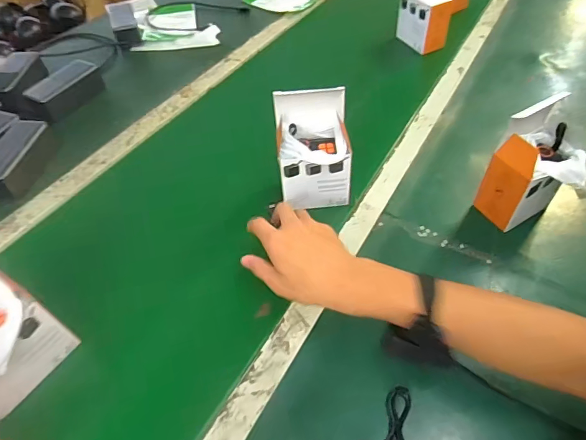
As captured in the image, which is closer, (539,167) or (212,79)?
(539,167)

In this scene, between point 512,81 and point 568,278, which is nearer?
point 568,278

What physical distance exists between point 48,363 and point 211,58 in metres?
0.657

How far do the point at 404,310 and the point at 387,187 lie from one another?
0.901 ft

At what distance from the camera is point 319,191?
1.976 ft

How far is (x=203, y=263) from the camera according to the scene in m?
0.609

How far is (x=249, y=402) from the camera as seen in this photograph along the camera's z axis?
18.32 inches

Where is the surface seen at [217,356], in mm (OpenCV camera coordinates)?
(-100, 181, 594)

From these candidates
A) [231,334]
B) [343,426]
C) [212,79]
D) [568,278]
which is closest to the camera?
[343,426]

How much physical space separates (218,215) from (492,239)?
39.1 centimetres

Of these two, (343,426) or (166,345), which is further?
(166,345)

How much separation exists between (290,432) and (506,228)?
0.374 m

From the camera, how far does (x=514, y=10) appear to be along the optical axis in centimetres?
95.5

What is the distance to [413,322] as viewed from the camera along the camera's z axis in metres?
0.394

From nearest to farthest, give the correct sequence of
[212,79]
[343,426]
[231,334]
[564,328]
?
[564,328], [343,426], [231,334], [212,79]

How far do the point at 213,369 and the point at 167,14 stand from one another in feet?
2.718

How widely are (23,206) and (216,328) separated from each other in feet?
1.118

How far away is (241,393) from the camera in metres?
0.472

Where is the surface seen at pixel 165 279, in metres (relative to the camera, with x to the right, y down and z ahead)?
(-0.172, 0.078, 0.593)

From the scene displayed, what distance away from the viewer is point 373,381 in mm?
473

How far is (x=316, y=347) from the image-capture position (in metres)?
0.493

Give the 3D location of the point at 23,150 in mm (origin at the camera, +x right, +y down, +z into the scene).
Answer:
(-411, -109, 660)

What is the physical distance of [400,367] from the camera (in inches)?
18.65
